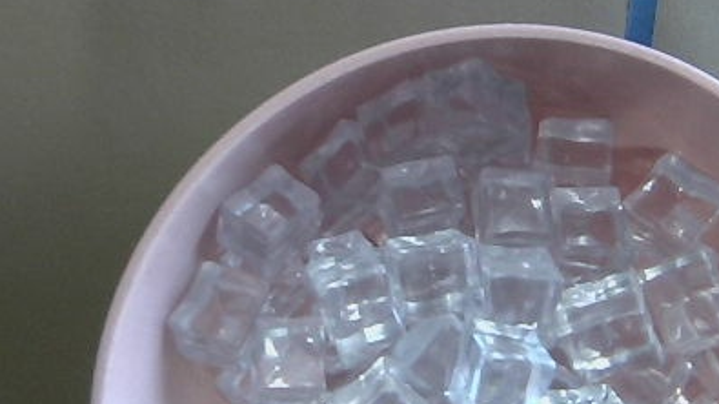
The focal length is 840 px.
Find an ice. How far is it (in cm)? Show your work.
Position in the image: (212, 321)
Endpoints: (193, 358), (236, 266)
Span in pixels = √((236 − 193)² + (358 − 266)²) = 102 px
True span ≈ 3.0 cm
Distance = focal length × true span ÷ span in pixels = 840 × 3.0 ÷ 102 = 24.7 cm
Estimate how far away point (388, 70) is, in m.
0.218
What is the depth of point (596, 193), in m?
0.249
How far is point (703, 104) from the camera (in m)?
0.213
